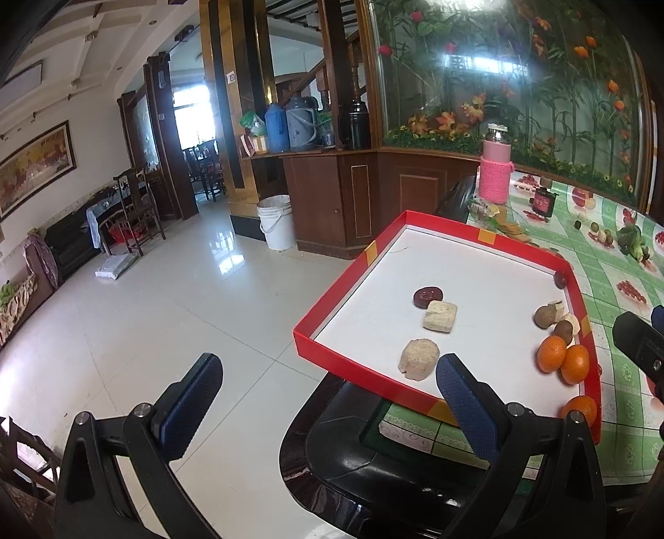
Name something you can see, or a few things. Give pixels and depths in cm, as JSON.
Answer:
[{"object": "black chair", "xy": [374, 456], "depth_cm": 13.2}, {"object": "white bucket", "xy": [276, 222], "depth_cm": 183.5}, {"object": "beige cake", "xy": [419, 360], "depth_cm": 16.3}]

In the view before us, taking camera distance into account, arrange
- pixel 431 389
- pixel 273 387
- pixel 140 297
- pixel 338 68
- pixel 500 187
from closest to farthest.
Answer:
pixel 431 389, pixel 500 187, pixel 273 387, pixel 338 68, pixel 140 297

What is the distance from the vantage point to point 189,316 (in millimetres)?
1430

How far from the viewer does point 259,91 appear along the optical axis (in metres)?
1.571

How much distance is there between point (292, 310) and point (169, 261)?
1.533m

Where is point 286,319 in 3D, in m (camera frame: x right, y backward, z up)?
(-0.230, -1.347, -0.205)

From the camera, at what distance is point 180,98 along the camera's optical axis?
3.247 m

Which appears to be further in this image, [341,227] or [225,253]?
[225,253]

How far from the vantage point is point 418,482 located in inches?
4.43

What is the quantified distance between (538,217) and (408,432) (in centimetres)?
55.8

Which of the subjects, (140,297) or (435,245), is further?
(140,297)

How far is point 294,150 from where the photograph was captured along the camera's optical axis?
143.8 cm

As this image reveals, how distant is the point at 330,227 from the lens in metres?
1.658

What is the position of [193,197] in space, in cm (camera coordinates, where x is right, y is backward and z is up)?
(-192.1, -310.6, 117.1)

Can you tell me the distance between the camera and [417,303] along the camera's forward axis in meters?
0.225

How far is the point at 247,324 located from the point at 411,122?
147.1cm

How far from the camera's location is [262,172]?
188.1 cm

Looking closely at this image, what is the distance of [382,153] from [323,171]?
1.212 ft
